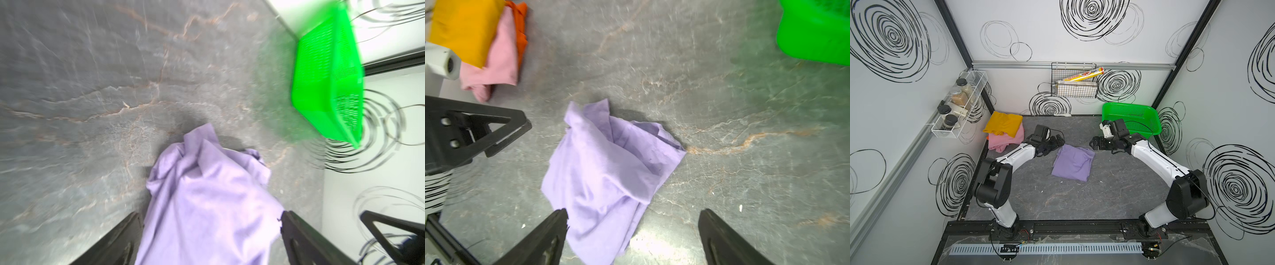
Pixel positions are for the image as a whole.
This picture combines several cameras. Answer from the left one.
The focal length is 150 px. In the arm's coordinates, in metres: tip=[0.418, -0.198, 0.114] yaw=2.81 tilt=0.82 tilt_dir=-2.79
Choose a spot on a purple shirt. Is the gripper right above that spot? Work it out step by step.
Purple shirt: at (207, 207)
Going straight down, the gripper lands at: (160, 184)
Error right in the image ≈ 0.050 m
Error up in the image ≈ -0.031 m
Image right, in the arm's axes = (cos(yaw), sin(yaw)) = (cos(2.81), sin(2.81)) = (-0.946, 0.326)
Image up, in the arm's axes = (-sin(yaw), cos(yaw)) = (-0.326, -0.946)
Move = error right × image right + error up × image up = 0.050 × (-0.946, 0.326) + (-0.031) × (-0.326, -0.946) = (-0.037, 0.046) m
Target = tip + move = (0.418, -0.198) + (-0.037, 0.046) = (0.381, -0.152) m
Distance to move = √((-0.037)² + 0.046²) = 0.059 m
Lined up (within 0.02 m)? 0.059 ≥ 0.02, so no
